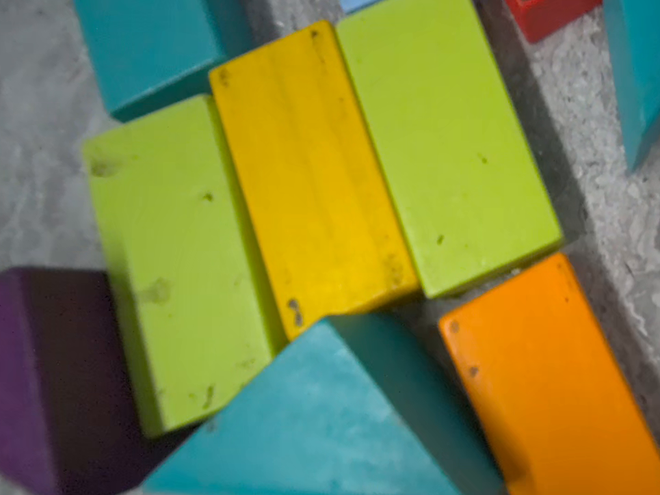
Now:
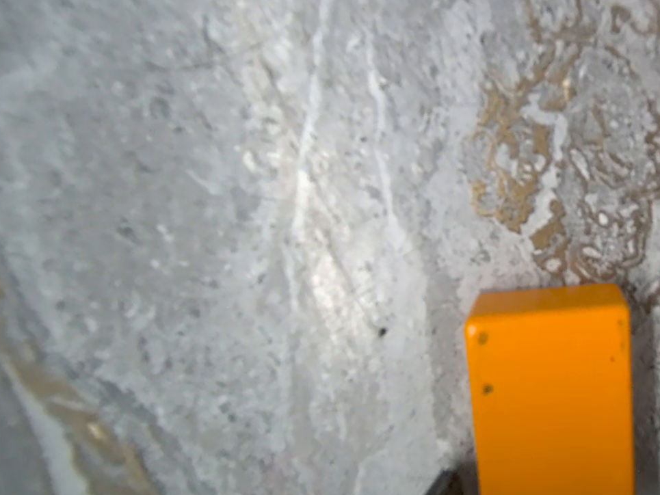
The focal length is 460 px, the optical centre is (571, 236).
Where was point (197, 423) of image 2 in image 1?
out of view
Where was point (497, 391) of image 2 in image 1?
moved
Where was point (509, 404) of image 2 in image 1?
moved
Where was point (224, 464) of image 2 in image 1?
out of view
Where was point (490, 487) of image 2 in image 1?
moved
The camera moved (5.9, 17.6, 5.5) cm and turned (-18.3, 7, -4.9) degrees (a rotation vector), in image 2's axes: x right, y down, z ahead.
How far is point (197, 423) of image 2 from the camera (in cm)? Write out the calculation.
In image 1: out of view, so can't triangulate
Depth by eye ≈ 9.0 cm
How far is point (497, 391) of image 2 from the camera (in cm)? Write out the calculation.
In image 1: it moved, so can't triangulate
Depth by eye ≈ 7.8 cm
